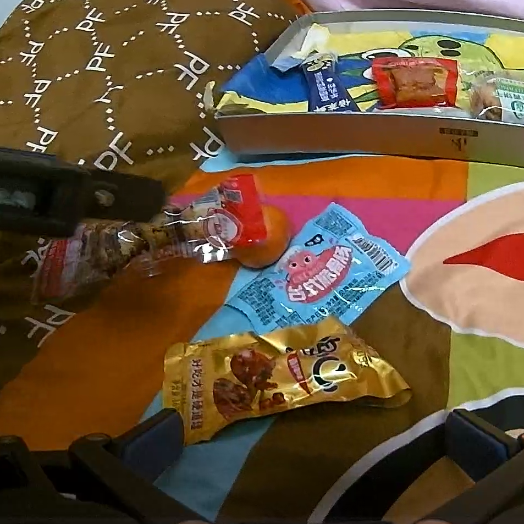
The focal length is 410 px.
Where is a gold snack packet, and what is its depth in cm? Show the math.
Pixel: (277, 379)
Endpoints: (162, 398), (377, 352)
Size in pixels = √((377 − 162)² + (398 − 352)²) = 220 px
True size ≈ 9.7 cm
Depth = focal length × true size / size in pixels = 410 × 9.7 / 220 = 18.1 cm
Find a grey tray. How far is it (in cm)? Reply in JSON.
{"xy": [448, 144], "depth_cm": 22.9}
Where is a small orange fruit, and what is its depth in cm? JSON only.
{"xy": [270, 243], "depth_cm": 21.5}
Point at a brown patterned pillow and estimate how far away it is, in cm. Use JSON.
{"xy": [91, 69], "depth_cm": 28.2}
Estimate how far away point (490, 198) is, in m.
0.222
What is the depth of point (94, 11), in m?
0.288
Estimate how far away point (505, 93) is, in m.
0.213
